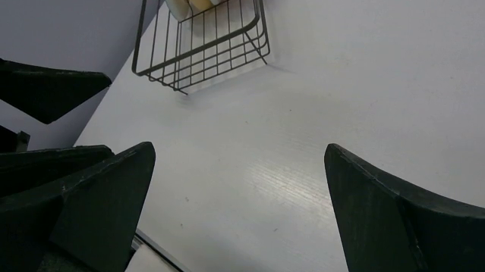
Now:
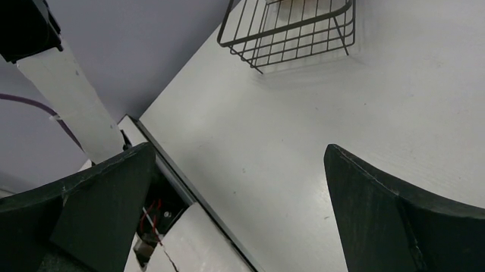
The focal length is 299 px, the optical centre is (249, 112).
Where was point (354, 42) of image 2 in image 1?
[270, 51]
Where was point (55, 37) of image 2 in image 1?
moved
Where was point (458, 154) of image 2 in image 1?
[377, 142]
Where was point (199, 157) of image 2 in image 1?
hidden
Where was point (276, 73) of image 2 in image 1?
[201, 92]
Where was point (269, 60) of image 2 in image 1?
[192, 81]
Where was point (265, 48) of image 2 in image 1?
[185, 70]
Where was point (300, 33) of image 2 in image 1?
[217, 51]
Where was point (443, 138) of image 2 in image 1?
[362, 130]
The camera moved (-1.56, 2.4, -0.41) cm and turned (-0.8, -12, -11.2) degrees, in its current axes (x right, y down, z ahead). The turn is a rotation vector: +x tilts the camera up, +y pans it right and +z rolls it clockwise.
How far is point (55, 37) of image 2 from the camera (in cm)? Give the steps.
In image 1: it moved, so can't triangulate
Depth ≈ 34.7 cm
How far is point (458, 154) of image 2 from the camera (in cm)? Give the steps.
In image 1: (377, 142)
Lens distortion: small
With the camera's turn undone = (377, 142) rotated by (0.8, 12, 11.2) degrees = (450, 175)
Disparity in y = 175 - 154 = 21 px
Pixels from centre = 175 - 112 = 63 px
Depth = (focal length * move down - pixels from centre * move ahead) / disparity = (299 * 2.4 - 63 * (-0.41)) / 21 = (717.6 - (-25.83)) / 21 = 743.43 / 21 = 35.4 cm
